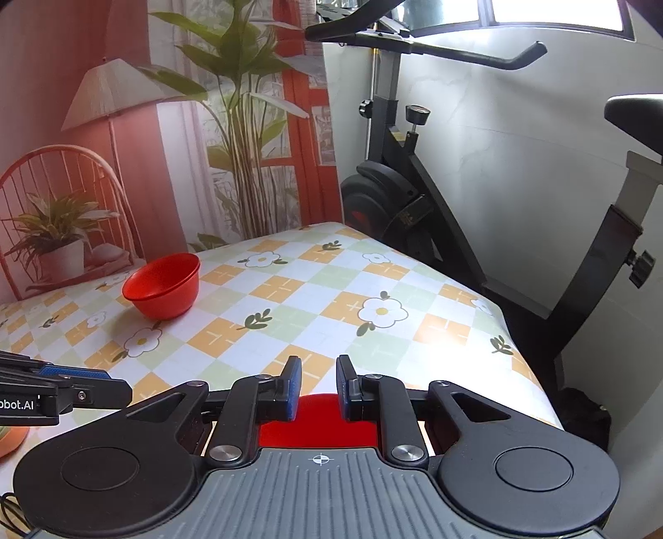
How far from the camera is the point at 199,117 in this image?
0.563 metres

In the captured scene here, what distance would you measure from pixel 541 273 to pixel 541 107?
0.438 meters

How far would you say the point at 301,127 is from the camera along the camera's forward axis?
650mm

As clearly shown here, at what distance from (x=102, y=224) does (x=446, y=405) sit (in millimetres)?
765

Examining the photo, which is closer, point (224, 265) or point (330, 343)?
point (330, 343)

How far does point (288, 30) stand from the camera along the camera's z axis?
0.523 meters

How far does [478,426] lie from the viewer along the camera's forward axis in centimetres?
6.1

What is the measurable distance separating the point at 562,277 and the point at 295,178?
72.9 cm

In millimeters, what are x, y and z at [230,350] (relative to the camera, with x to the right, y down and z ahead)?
(-95, 67, 322)

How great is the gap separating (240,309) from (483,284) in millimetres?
472

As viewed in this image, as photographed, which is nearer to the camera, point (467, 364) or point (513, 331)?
point (467, 364)

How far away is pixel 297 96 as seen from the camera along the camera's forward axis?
2.011 ft

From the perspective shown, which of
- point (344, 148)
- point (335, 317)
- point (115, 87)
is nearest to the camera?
point (335, 317)

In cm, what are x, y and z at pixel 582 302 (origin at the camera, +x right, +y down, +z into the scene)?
(41.6, 2.0, 35.3)

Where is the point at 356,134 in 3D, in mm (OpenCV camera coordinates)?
(138, -557, 1008)

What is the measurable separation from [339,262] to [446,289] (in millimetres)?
164

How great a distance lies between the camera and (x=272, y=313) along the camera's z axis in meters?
0.373

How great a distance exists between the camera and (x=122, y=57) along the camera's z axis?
1.338 feet

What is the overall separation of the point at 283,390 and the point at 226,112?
0.667 metres

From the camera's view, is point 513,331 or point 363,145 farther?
point 363,145

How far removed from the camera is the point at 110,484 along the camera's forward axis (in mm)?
40

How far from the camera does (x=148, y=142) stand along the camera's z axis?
0.541 m

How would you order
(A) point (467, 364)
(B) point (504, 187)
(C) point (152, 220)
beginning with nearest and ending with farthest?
(A) point (467, 364) < (C) point (152, 220) < (B) point (504, 187)
